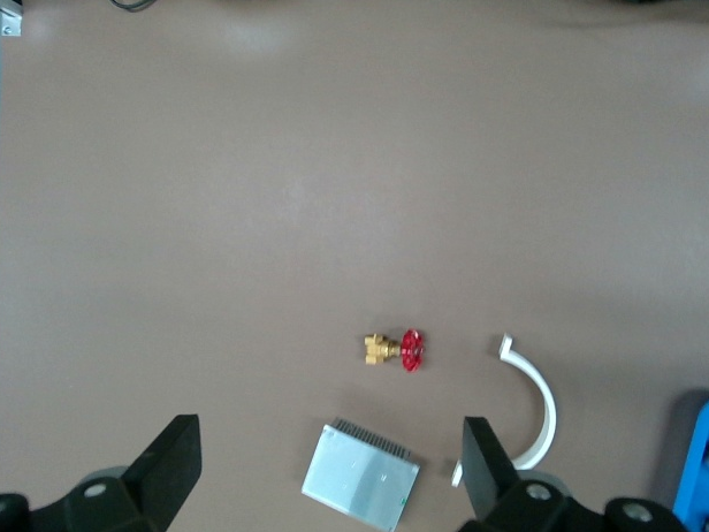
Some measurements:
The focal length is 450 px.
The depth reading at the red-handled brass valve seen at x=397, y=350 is 558 mm.
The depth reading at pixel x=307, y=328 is 607 mm.
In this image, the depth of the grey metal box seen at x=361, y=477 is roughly 561 mm.
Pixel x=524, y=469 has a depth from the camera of 533 mm.
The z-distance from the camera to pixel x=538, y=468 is 550 mm.
